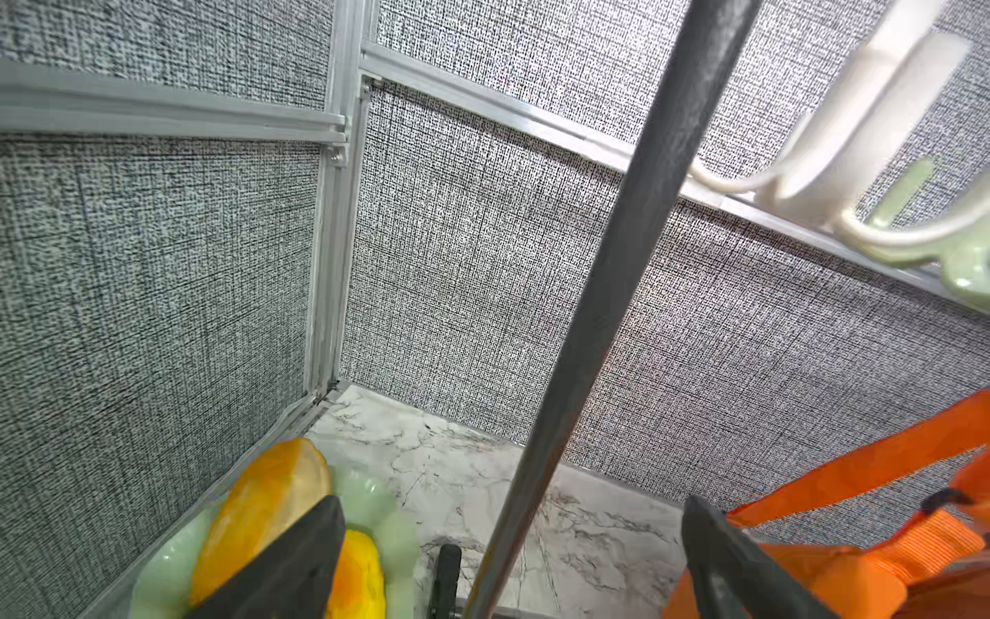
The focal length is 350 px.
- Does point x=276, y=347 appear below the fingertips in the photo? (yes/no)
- No.
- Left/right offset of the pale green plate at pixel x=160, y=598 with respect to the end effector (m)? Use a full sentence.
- Relative to the jaws, the side-to-side position of the pale green plate is 0.28 m to the left.
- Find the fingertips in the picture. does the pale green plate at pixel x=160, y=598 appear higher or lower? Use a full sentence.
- The pale green plate at pixel x=160, y=598 is lower in the picture.
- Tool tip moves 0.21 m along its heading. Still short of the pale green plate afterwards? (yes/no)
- No.
